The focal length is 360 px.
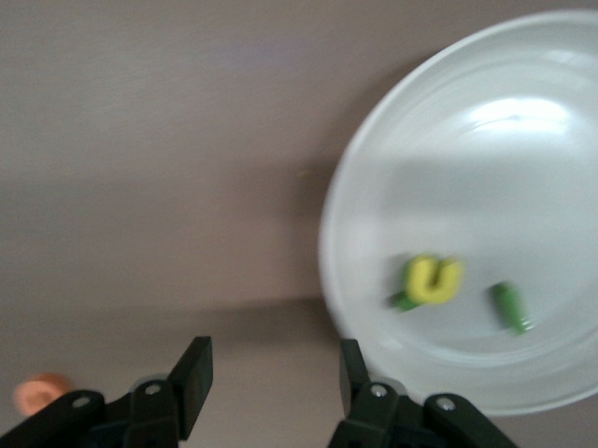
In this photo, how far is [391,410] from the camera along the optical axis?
105mm

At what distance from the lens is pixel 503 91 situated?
6.91 inches

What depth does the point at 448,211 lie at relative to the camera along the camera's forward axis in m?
0.192

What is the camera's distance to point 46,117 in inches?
7.12

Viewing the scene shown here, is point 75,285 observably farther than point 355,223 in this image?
Yes

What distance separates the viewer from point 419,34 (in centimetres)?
17.3

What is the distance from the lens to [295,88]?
0.587ft

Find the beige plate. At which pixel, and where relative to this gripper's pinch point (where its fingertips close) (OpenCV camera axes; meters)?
[523, 140], offset (0.124, -0.103, 0.019)

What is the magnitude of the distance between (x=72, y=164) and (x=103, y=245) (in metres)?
0.045

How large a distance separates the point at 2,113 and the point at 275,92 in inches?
5.41

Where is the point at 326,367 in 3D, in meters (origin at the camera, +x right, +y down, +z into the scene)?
(0.015, 0.087, 0.220)

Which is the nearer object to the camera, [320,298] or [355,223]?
[355,223]

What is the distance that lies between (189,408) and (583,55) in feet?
0.739

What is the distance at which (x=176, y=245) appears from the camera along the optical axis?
19.9 cm

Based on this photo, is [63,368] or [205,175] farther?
[63,368]

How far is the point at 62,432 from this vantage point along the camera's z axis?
95 mm

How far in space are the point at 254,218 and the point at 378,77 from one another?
3.78 inches

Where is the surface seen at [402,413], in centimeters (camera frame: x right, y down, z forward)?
(3.1, 5.7, 10.9)
